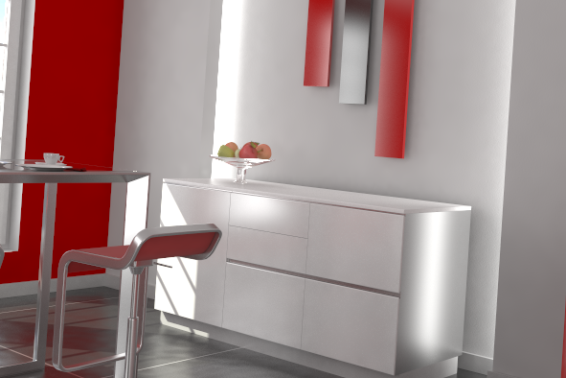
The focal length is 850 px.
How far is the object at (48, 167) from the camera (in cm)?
341.6
